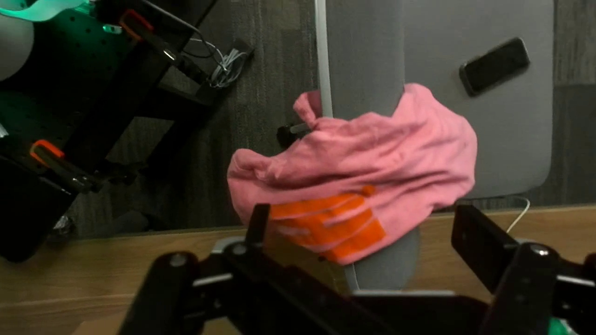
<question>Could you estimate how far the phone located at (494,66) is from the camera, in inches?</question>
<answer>30.4 inches</answer>
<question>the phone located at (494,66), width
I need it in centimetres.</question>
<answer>7.7 centimetres</answer>
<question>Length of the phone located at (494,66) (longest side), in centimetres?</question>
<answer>16.0 centimetres</answer>
